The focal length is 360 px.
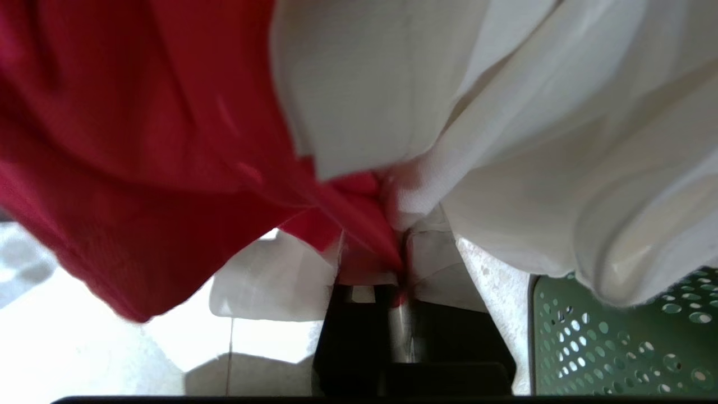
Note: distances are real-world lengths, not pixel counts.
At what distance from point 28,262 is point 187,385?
0.23 m

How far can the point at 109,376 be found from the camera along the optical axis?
438mm

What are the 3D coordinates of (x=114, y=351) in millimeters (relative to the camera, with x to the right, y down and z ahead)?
(-297, 180, 435)

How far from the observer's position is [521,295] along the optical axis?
655mm

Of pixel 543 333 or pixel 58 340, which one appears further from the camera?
pixel 543 333

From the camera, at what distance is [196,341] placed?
1.533ft

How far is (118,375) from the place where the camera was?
0.44 metres

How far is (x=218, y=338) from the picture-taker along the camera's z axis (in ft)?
1.56

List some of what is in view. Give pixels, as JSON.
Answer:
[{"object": "laundry basket", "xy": [622, 341]}]

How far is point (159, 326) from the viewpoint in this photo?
450mm

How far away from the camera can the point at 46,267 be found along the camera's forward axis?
400 mm

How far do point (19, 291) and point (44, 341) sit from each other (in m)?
0.06

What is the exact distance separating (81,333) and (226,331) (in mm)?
161

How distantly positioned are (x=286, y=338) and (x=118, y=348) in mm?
204

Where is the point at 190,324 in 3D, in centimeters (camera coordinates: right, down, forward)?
(-21.6, 15.5, 46.2)

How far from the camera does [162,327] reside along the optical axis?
45.1 centimetres
